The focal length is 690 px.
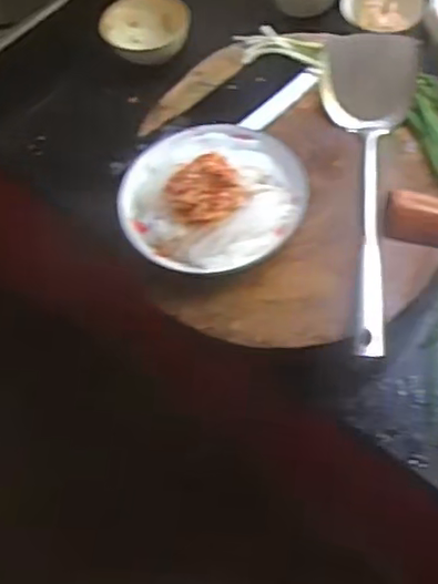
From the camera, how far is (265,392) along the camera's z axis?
171.3 centimetres

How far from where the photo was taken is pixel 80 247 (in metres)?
1.651

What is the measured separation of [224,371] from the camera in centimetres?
170.9

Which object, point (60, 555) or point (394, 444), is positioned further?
point (60, 555)

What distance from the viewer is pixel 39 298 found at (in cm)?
166.2

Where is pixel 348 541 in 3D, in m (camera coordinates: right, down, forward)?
(0.297, 0.569, 1.560)

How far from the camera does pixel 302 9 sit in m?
0.956

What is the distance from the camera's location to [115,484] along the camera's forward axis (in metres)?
1.623

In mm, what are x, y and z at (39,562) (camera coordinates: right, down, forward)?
(-374, 569, 1503)

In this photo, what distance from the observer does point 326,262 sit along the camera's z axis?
0.688m

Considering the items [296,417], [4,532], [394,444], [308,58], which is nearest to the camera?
[394,444]

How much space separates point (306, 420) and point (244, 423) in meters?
0.152

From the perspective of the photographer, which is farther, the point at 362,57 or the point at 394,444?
the point at 362,57

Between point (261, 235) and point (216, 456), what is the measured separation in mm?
1088

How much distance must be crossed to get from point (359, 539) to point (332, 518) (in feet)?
0.264

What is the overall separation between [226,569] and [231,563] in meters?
0.015

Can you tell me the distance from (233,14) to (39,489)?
1071 mm

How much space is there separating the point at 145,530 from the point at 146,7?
1138 millimetres

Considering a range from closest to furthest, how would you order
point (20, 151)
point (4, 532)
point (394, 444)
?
point (394, 444)
point (20, 151)
point (4, 532)

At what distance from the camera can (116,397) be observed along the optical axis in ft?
5.530

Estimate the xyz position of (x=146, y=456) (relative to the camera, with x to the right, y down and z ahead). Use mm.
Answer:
(-167, 388, 1664)

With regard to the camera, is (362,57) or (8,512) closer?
(362,57)

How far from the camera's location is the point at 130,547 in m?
1.580
